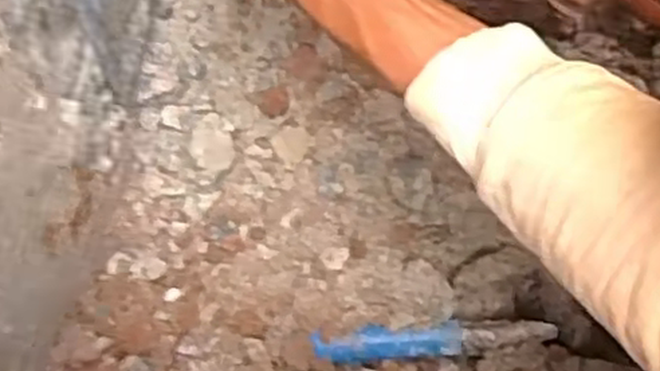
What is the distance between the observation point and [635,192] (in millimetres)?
311

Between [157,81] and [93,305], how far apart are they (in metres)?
0.162

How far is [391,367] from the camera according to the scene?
1.600ft

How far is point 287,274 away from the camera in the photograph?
50.1 centimetres

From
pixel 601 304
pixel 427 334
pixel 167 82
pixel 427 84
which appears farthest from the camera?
pixel 167 82

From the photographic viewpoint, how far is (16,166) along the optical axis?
39.9 centimetres

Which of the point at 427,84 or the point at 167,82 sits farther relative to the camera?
the point at 167,82

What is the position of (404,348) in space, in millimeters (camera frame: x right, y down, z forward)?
(41, 90, 478)

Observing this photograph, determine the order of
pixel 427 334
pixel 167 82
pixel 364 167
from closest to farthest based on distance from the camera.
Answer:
pixel 427 334 < pixel 364 167 < pixel 167 82

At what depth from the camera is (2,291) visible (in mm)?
407

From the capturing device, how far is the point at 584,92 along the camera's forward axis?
0.336 meters

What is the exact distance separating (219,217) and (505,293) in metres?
0.179

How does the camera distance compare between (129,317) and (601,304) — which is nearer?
(601,304)

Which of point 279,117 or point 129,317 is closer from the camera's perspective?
point 129,317

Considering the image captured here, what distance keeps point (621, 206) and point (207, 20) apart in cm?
36.4

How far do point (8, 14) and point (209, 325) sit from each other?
20.5 centimetres

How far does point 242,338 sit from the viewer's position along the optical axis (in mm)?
495

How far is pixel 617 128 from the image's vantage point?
32.4cm

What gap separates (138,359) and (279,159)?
0.147 metres

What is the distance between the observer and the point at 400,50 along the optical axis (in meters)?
0.377

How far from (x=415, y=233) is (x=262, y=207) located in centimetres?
9.7

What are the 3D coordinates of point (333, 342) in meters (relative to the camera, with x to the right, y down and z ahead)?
(0.002, 0.086, 0.480)

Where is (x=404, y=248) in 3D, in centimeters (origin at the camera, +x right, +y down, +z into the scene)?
(4.3, 3.6, 49.7)
